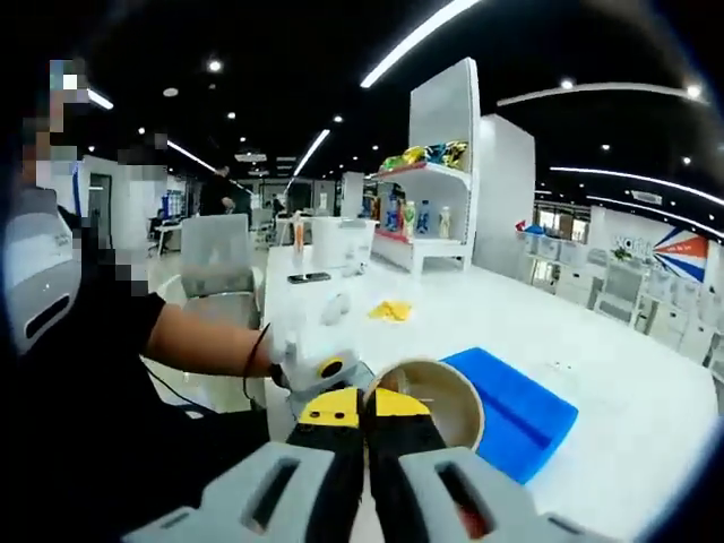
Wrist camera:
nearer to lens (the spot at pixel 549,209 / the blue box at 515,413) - the blue box at 515,413
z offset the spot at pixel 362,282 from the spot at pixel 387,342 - 0.423 m
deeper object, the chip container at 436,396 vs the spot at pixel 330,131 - the spot at pixel 330,131
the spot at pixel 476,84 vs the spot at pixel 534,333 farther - the spot at pixel 476,84
